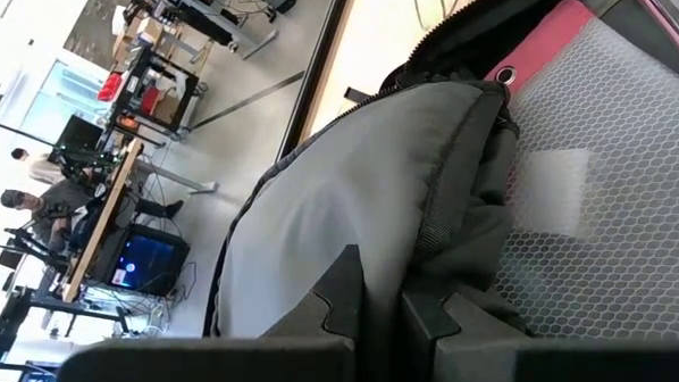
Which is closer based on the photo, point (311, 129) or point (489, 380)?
point (489, 380)

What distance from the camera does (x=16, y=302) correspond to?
3097mm

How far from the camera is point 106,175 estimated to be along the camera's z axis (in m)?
3.148

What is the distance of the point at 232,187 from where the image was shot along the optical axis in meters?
3.156

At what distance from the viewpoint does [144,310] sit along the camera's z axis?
3.529 meters

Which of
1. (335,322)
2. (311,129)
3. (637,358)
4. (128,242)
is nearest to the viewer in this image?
(637,358)

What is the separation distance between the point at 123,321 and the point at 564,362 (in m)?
4.366

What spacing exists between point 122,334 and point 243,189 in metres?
2.096

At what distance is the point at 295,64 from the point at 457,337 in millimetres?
3339

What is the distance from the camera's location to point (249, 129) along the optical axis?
11.116 feet

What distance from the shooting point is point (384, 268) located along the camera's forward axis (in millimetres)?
84

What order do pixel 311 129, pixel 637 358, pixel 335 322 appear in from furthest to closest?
pixel 311 129, pixel 335 322, pixel 637 358

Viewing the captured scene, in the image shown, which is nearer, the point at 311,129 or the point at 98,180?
the point at 311,129

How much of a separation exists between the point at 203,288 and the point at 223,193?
84.3cm

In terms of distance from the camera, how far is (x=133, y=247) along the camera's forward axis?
3.031 m

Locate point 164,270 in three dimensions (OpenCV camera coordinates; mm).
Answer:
(-1522, 686, 3153)

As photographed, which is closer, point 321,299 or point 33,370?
point 321,299

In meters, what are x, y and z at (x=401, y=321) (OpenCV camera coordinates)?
(0.012, 0.026, 0.074)

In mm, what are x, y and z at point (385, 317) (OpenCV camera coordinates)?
(10, 27, 78)

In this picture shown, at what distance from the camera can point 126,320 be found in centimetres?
365.2

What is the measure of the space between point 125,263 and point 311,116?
3.028 m

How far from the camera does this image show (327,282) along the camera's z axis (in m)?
0.077

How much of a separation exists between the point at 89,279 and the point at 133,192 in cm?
77.7
